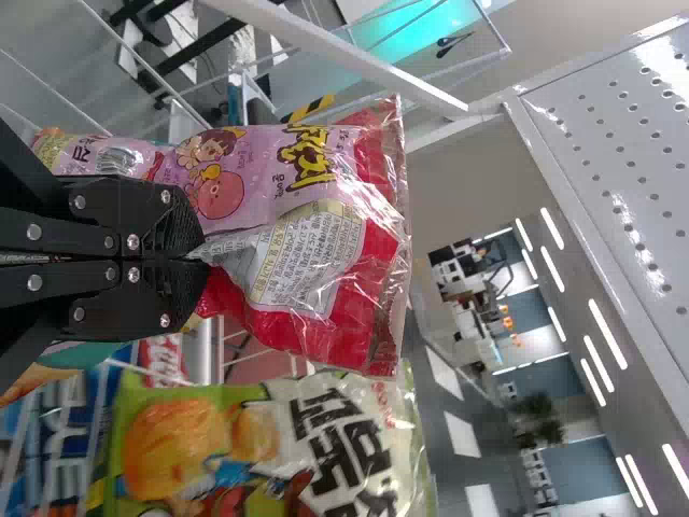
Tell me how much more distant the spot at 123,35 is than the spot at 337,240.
About 1860 mm
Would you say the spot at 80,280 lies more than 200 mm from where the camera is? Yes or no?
No
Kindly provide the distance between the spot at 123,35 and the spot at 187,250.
About 2376 mm
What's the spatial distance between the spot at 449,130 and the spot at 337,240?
About 296 mm
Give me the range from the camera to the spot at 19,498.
About 286 mm
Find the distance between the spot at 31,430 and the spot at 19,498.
About 42 mm
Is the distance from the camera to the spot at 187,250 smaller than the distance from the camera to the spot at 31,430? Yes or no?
Yes
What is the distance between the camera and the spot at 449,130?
About 406 mm
